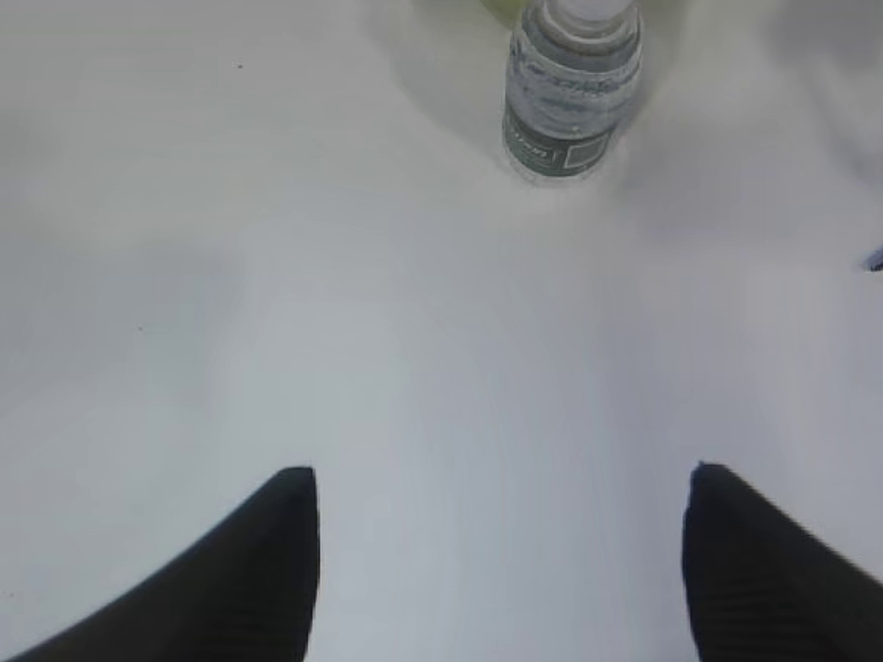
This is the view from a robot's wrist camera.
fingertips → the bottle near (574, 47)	23 cm.
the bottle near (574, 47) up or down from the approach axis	Up.
